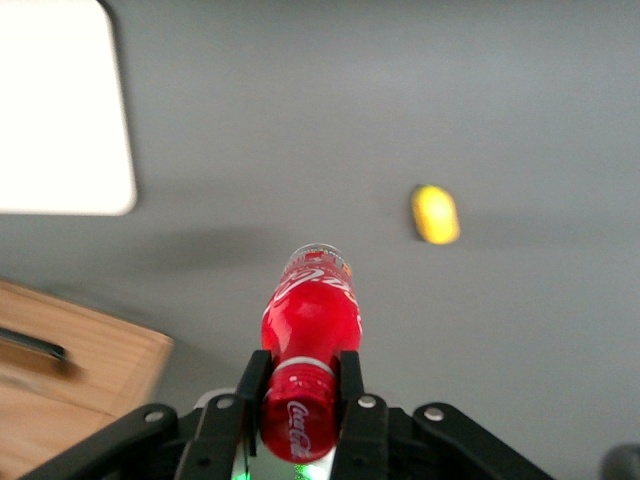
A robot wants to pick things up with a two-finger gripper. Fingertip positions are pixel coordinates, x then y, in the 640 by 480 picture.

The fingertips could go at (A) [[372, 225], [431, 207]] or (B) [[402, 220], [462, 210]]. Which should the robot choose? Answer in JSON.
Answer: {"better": "B", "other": "finger_hits_object"}

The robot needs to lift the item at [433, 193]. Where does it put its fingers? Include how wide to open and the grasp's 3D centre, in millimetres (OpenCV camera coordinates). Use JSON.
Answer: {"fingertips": [[410, 218], [453, 207]], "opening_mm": 62, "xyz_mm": [148, -38, 534]}

